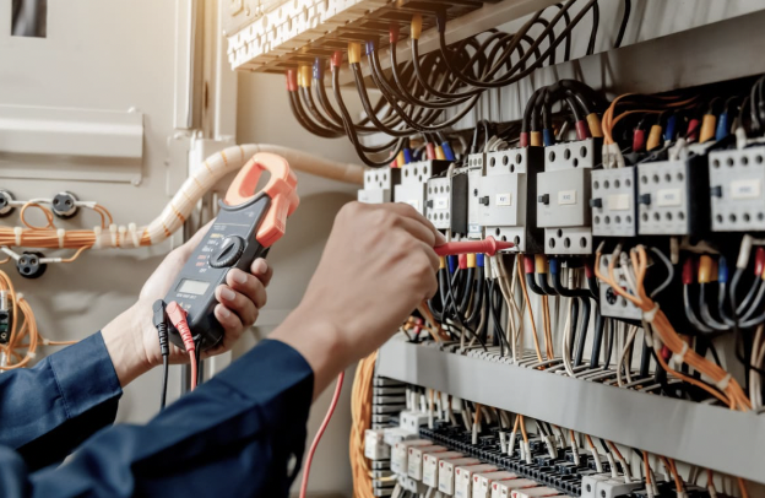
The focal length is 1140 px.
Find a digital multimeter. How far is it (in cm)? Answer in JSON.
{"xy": [233, 242], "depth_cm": 111.7}
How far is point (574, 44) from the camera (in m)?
1.21
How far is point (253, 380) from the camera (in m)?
0.83
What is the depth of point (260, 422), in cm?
81.9
